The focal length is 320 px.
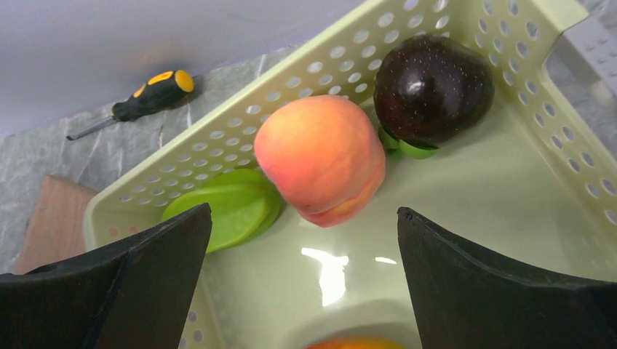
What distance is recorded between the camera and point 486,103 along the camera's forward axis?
161mm

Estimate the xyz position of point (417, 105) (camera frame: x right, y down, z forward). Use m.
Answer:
(0.053, -0.035, 0.162)

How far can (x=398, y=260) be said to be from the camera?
0.209 m

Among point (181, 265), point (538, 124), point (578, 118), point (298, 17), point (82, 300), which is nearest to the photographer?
point (82, 300)

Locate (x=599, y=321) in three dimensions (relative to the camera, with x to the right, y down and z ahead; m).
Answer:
(0.043, 0.022, 0.047)

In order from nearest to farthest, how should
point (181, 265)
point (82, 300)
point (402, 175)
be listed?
point (82, 300), point (181, 265), point (402, 175)

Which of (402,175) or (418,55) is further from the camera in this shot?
(402,175)

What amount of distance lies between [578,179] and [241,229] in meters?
0.200

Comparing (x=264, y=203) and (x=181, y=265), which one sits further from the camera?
(x=264, y=203)

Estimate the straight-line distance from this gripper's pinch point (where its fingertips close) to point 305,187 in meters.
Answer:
0.019

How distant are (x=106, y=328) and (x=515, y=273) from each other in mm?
98

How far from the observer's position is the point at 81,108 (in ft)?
1.210

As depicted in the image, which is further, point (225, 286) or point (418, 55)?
point (225, 286)

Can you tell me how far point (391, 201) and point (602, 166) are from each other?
11.0cm

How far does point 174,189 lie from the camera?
231mm

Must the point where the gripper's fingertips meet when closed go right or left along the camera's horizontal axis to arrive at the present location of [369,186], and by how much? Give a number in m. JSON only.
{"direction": "right", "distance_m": 0.036}

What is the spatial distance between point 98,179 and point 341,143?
0.314m

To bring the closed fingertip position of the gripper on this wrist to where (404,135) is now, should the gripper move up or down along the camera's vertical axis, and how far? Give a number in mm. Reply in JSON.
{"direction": "up", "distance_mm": 40}

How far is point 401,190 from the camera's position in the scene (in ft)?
0.705

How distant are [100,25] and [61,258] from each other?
0.805 feet

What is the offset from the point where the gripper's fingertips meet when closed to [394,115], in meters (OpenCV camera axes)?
(0.049, -0.050, 0.022)

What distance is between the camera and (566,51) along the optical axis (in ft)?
0.628

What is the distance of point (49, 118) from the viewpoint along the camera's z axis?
391mm

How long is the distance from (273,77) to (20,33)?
0.235 metres

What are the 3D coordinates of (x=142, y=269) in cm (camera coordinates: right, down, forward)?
(-5.0, 2.8, 9.1)

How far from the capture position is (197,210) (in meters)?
0.134

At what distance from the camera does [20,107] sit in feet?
1.191
